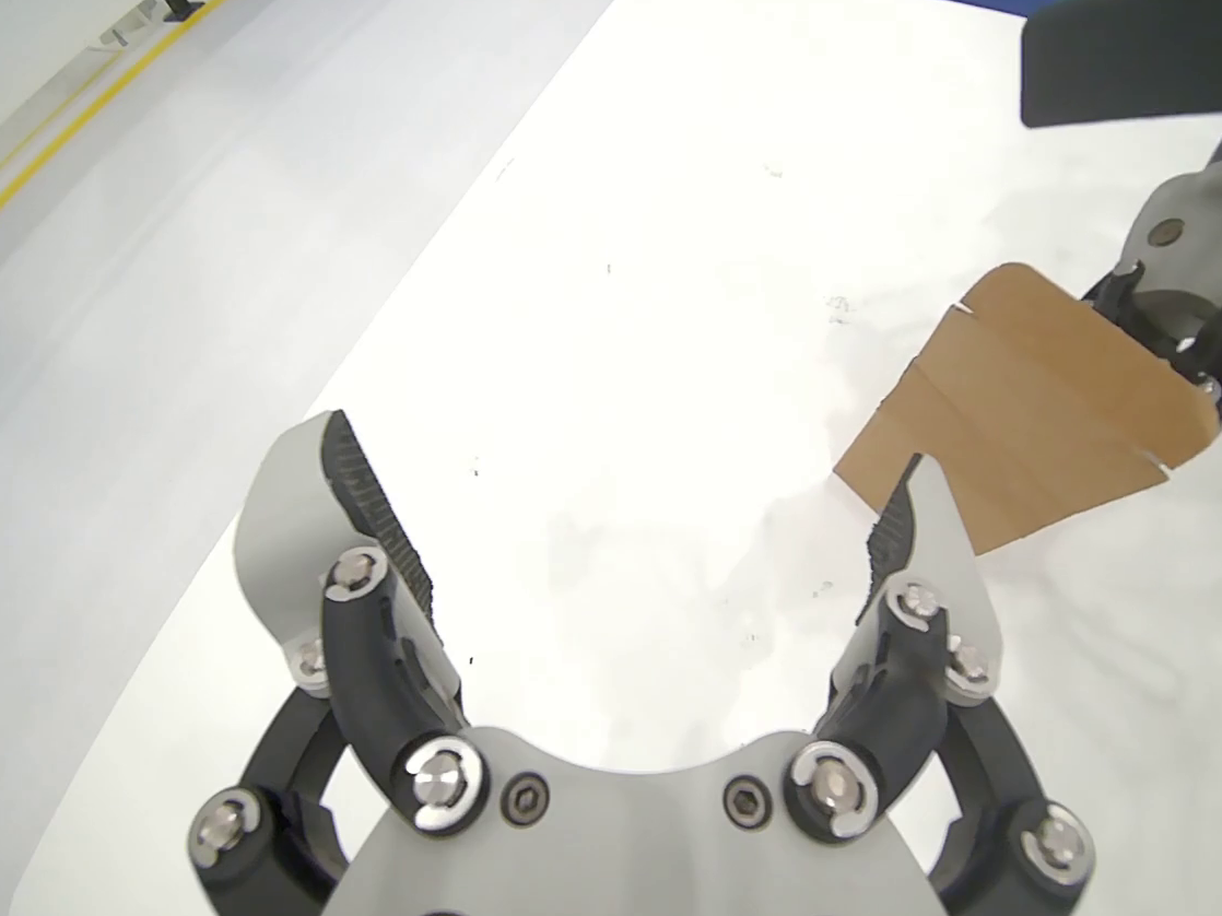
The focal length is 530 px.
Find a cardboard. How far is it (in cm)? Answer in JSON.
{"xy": [1047, 417], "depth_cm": 17.3}
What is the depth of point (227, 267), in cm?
136.6
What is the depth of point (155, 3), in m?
1.929
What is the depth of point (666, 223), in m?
0.401
